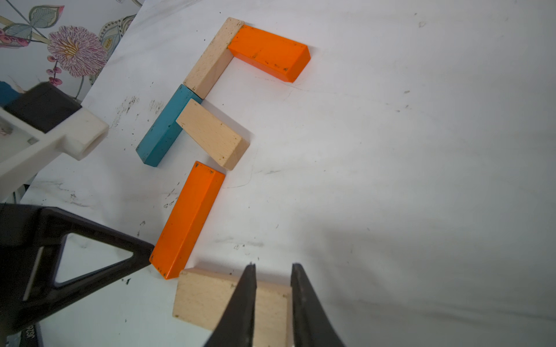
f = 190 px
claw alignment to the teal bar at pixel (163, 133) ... Left: 11.7 centimeters and up: 2.5 centimeters
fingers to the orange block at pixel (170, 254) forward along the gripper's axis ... 4.6 centimeters
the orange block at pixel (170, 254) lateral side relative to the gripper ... Left
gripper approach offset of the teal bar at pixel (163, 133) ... 13.6 centimeters
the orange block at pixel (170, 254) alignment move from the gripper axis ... Left: 8.1 centimeters and down: 4.1 centimeters
